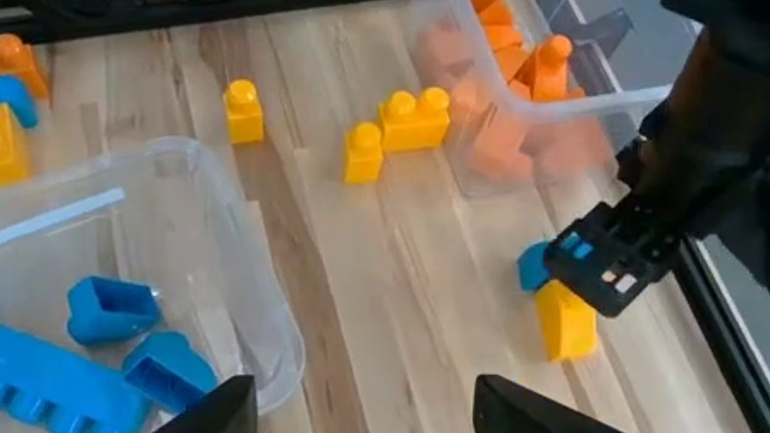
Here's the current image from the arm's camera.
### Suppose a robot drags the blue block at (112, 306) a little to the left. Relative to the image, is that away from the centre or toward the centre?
away from the centre

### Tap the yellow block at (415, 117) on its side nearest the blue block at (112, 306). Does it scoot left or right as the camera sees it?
right

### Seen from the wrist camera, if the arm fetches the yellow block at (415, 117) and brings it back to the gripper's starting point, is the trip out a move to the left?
no

